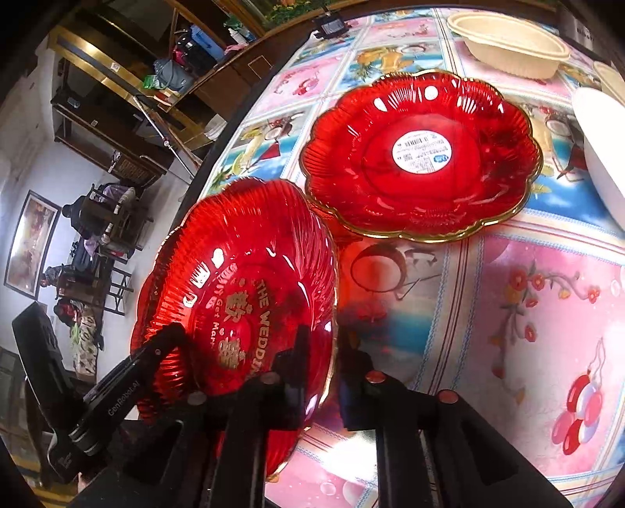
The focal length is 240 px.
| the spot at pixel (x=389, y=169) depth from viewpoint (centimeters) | 15.2 |
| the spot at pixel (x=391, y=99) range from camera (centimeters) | 15.0 |
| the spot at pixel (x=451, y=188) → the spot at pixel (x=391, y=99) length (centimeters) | 9.2 |
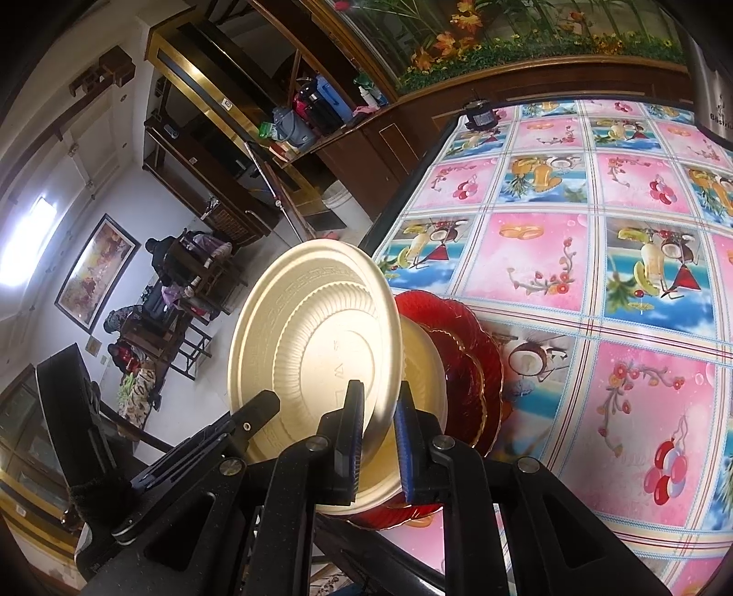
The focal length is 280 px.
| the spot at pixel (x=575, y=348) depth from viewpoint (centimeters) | 18.3 |
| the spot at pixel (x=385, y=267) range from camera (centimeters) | 37.8 |
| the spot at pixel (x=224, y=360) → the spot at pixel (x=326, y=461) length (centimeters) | 261.0 |
